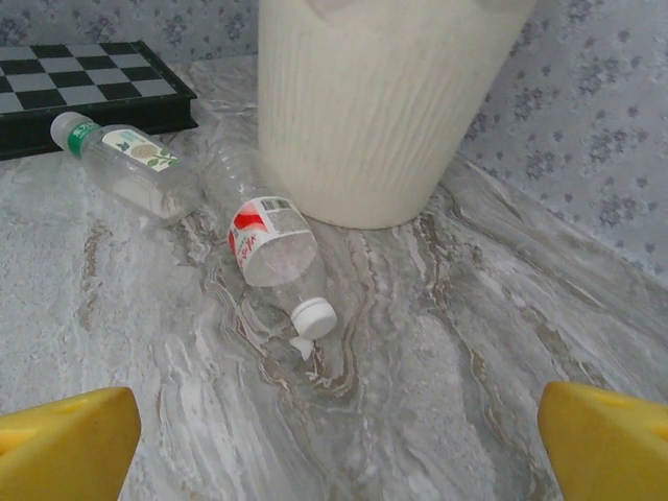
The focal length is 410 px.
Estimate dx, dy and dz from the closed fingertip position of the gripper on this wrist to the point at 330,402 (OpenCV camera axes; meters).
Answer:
(-0.005, 0.077, 0.208)

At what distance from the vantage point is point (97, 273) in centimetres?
33.9

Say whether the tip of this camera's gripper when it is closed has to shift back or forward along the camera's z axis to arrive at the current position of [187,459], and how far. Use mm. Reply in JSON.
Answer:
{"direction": "forward", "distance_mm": 162}

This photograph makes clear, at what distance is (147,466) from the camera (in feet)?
0.815

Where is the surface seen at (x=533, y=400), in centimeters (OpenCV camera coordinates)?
(16.6, 12.5, 33.8)

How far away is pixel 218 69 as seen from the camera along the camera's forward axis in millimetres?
668

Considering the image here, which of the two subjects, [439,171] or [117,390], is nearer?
[117,390]

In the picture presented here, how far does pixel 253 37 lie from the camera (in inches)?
30.63

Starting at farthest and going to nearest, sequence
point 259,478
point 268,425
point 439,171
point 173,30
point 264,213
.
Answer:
point 173,30, point 439,171, point 264,213, point 268,425, point 259,478

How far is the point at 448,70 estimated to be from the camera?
1.051 feet

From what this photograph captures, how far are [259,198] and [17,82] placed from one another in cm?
33.0

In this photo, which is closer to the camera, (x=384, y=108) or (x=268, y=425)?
(x=268, y=425)

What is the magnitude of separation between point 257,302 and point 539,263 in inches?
12.93

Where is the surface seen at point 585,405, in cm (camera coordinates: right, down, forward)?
(4.8, 3.0, 7.8)

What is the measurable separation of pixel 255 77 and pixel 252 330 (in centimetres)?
49.2

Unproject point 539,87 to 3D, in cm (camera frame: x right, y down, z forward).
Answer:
(27.4, -22.1, 54.4)

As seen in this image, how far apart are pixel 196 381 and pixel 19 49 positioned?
0.492m

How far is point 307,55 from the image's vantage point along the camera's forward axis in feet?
1.060

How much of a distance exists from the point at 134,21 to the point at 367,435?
0.676 metres

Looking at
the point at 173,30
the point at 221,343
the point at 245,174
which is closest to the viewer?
the point at 221,343

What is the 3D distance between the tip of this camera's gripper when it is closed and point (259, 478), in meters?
0.202

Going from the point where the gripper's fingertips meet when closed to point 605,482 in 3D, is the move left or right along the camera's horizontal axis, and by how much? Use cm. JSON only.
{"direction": "right", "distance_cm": 4.8}

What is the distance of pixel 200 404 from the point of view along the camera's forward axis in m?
0.281

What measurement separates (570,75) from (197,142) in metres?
0.478

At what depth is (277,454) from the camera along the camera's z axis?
0.268 metres

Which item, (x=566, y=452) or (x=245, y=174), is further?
(x=245, y=174)

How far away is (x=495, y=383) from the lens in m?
0.342
